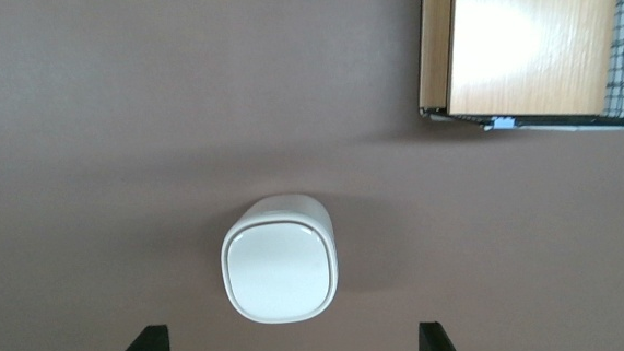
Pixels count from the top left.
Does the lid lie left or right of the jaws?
My answer: left.
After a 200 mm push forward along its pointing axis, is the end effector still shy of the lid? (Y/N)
Y
